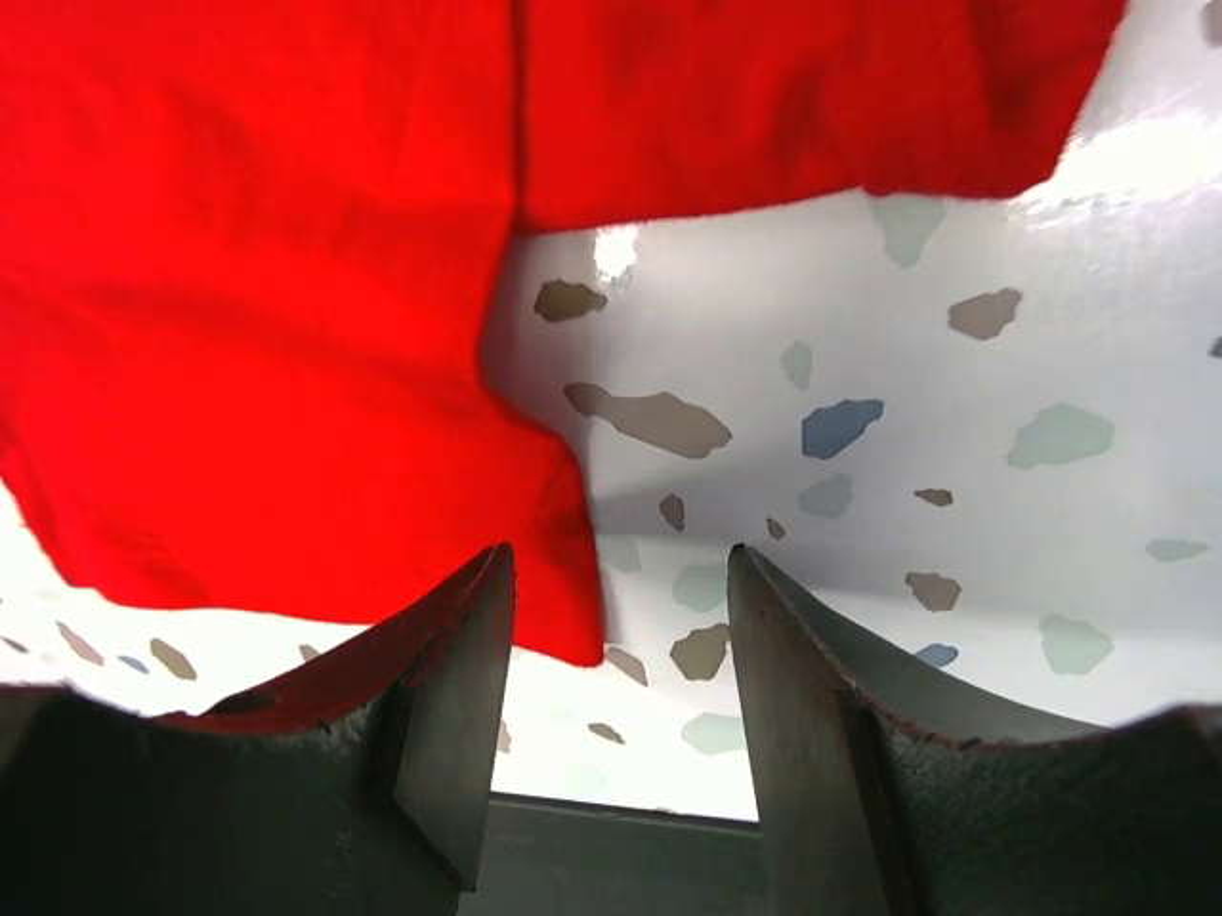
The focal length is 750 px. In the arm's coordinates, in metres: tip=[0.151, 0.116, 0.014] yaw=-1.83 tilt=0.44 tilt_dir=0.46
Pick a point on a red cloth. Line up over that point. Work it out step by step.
Red cloth: at (264, 199)
Going straight down, the gripper lands at: (630, 538)
Offset right in the picture ≈ -0.065 m
Offset up in the picture ≈ 0.066 m
Picture right, in the arm's axes = (cos(yaw), sin(yaw)) = (cos(-1.83), sin(-1.83)) = (-0.256, -0.967)
Picture up, in the arm's axes = (-sin(yaw), cos(yaw)) = (0.967, -0.256)
Move = offset right × picture right + offset up × picture up = -0.065 × (-0.256, -0.967) + 0.066 × (0.967, -0.256) = (0.080, 0.046) m
Target = tip + move = (0.151, 0.116) + (0.080, 0.046) = (0.231, 0.162) m
Length of the move = √(0.080² + 0.046²) = 0.092 m
Already lined up (within 0.02 m)? 0.092 ≥ 0.02, so no
